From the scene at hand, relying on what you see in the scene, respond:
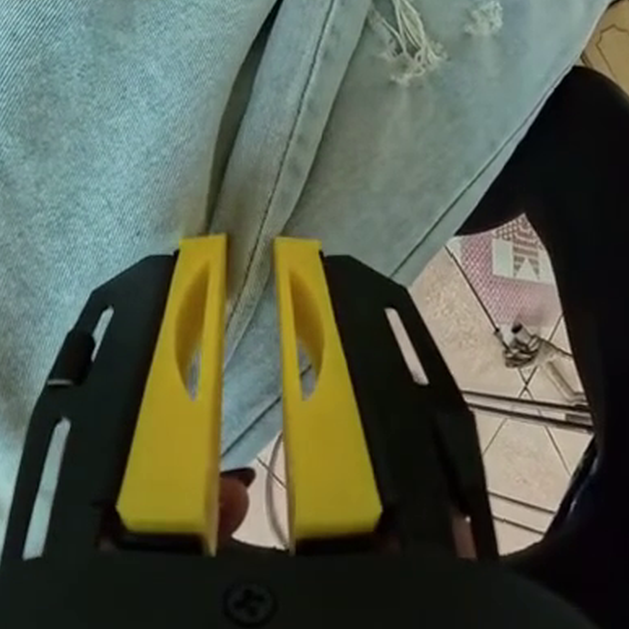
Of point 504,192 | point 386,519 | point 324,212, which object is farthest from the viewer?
point 504,192

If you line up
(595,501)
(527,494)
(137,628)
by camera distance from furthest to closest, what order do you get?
(527,494) > (595,501) > (137,628)

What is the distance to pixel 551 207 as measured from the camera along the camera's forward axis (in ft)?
1.55

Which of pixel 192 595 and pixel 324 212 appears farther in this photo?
pixel 324 212

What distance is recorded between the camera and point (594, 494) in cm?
38.2

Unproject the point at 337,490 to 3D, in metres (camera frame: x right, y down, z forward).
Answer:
(0.004, 0.028, 0.071)

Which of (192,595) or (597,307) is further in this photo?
(597,307)

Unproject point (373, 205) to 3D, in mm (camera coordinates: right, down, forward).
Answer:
(35, -63, 265)

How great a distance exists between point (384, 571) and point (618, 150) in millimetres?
503

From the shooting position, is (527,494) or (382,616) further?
(527,494)

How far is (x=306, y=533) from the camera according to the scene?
0.220 feet

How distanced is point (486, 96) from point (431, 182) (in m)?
0.12

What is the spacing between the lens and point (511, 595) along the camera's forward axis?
0.05 meters

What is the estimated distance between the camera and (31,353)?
0.16 meters

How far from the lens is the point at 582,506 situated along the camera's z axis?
38.3 cm

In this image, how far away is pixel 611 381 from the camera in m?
0.42

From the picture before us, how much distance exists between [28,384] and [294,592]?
0.15 metres

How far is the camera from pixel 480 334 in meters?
1.27

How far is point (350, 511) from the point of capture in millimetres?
69

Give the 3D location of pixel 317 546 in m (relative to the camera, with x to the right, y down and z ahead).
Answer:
(0.001, 0.036, 0.067)

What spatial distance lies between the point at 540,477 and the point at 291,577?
5.370 ft

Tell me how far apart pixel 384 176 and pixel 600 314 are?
0.31 m

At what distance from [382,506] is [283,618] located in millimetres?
25
